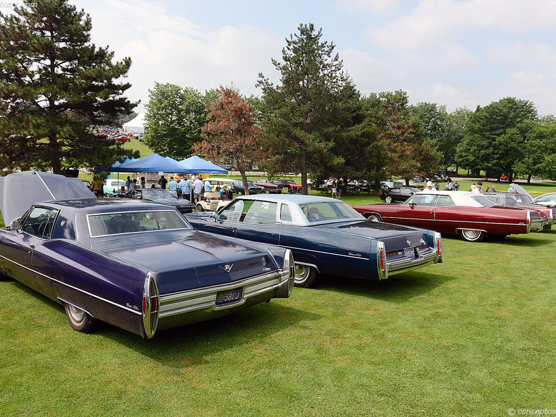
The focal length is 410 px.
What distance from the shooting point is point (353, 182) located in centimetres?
4311

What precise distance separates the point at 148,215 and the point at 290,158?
93.8 feet

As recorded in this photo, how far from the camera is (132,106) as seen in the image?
22408 millimetres

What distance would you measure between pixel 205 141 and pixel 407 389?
3414 cm

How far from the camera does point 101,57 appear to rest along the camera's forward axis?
21955 mm

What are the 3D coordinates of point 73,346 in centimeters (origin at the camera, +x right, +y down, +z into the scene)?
(-211, 142, 421)

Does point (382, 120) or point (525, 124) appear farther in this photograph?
point (525, 124)

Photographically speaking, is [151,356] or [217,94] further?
[217,94]

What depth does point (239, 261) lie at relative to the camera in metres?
4.47

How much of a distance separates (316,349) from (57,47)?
72.5ft

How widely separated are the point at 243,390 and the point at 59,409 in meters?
1.39

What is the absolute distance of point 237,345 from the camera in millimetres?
4336

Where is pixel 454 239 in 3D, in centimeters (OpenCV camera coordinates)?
(531, 93, 1239)

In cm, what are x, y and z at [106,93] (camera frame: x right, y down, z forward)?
(-869, -582, 2074)

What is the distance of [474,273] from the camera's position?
794cm

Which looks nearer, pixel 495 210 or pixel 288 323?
pixel 288 323

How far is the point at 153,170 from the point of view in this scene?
20207mm

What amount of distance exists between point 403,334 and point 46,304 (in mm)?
4658

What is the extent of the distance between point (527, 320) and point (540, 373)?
1677mm

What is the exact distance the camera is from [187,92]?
70663 mm

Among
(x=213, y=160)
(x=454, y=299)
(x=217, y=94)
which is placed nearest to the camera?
(x=454, y=299)

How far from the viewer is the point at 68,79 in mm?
20135

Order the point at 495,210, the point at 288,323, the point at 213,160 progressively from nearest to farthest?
the point at 288,323 → the point at 495,210 → the point at 213,160
